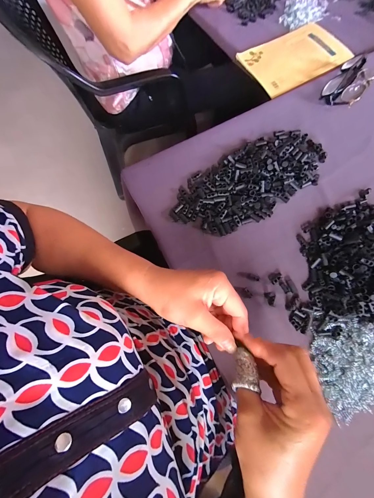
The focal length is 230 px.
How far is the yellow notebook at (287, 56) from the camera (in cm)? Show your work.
Opposite edges: (235, 57), (353, 54)
Actual size ≈ 25.2 cm
Size in pixels = sqrt((353 - 235)^2 + (57 - 54)^2) = 118 px
Depth = focal length * actual size / size in pixels = 230 * 25.2 / 118 = 49.1 cm
